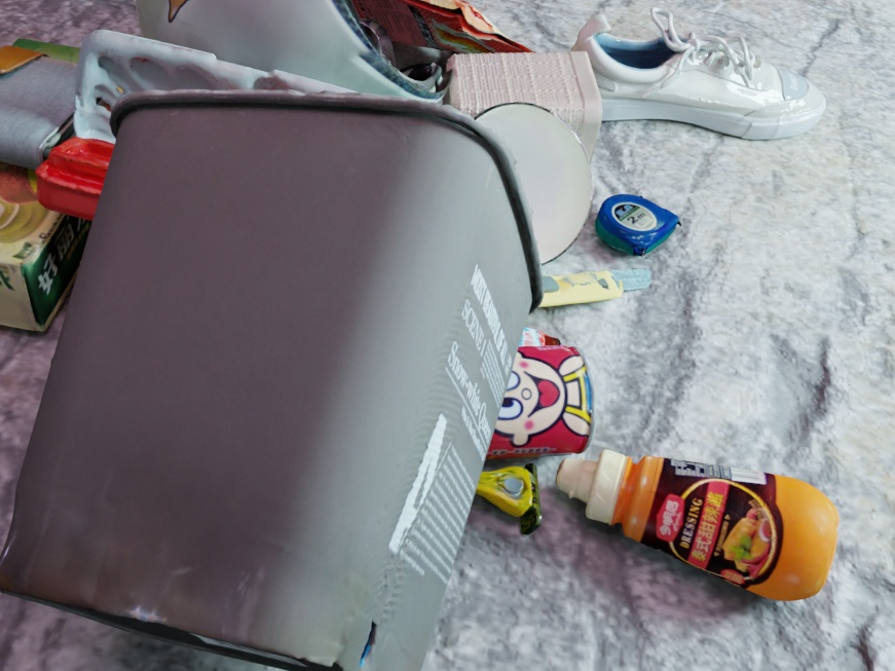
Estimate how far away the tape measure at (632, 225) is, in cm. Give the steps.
Edge pixels: (600, 207), (665, 241)
Actual span ≈ 5.6 cm
Span in pixels = sqrt((665 - 600)^2 + (241 - 207)^2) = 73 px
Focal length ≈ 940 px
Depth = focal length * actual span / span in pixels = 940 * 5.6 / 73 = 72.1 cm
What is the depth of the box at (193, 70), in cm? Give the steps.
Edge pixels: (42, 204), (302, 75)
Actual span ≈ 17.7 cm
Span in pixels = sqrt((302 - 42)^2 + (204 - 75)^2) = 290 px
Depth = focal length * actual span / span in pixels = 940 * 17.7 / 290 = 57.4 cm
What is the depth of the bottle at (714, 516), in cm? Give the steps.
Edge pixels: (559, 465), (834, 556)
Actual span ≈ 16.2 cm
Span in pixels = sqrt((834 - 559)^2 + (556 - 465)^2) = 290 px
Depth = focal length * actual span / span in pixels = 940 * 16.2 / 290 = 52.5 cm
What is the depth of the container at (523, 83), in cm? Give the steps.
Edge pixels: (449, 58), (602, 113)
Actual span ≈ 12.9 cm
Span in pixels = sqrt((602 - 449)^2 + (113 - 58)^2) = 163 px
Depth = focal length * actual span / span in pixels = 940 * 12.9 / 163 = 74.4 cm
